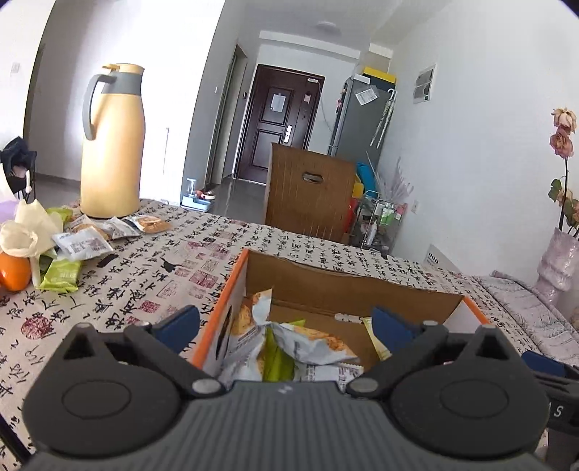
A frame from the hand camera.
distance camera to the spot at (379,236) (meters): 2.12
distance from camera to the spot at (338,208) (meters): 1.16
far object the spot at (141,309) vs the spot at (320,184): spot at (320,184)
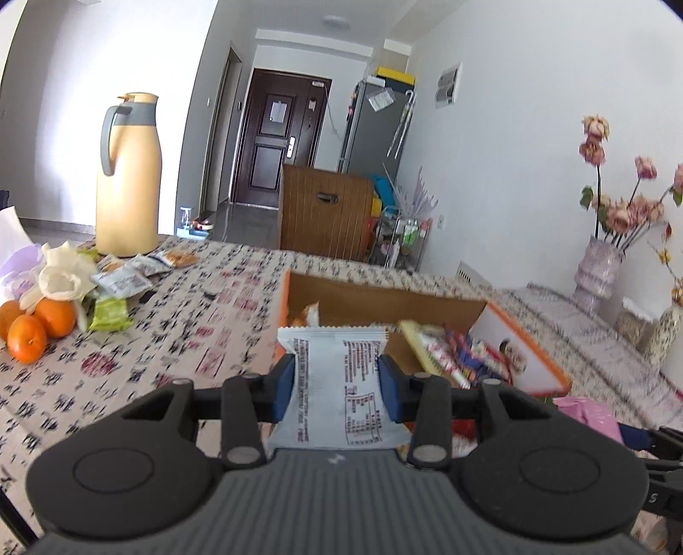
distance camera to the spot at (575,103) (meters): 0.84
distance from camera to the spot at (557,72) (meters): 0.91
far object the spot at (531,369) vs the spot at (353,77): spot at (353,77)
